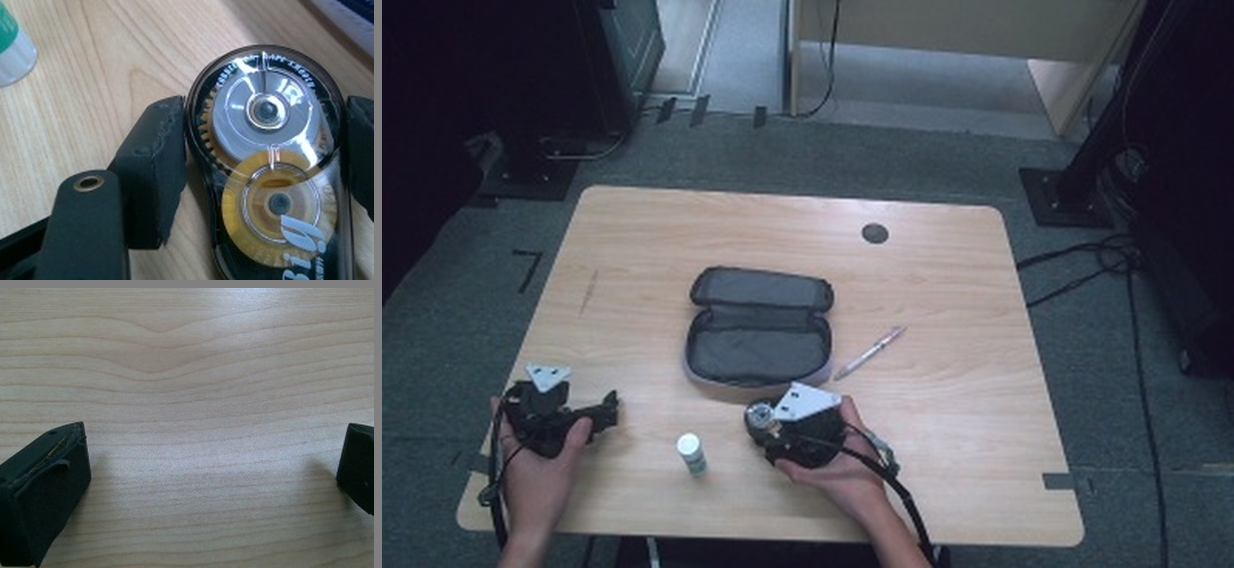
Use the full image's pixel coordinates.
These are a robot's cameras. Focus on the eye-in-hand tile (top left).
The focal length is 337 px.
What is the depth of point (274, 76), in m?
0.09
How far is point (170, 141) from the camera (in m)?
0.08
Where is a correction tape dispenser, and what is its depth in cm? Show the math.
Position in the image: (270, 172)
Edges: (203, 174), (347, 162)
Apparent span = √((347 - 203)² + (174 - 162)²) = 144 px
Real span ≈ 3.7 cm
Depth = focal length · real span / apparent span = 337 · 3.7 / 144 = 8.7 cm
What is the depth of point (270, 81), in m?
0.09
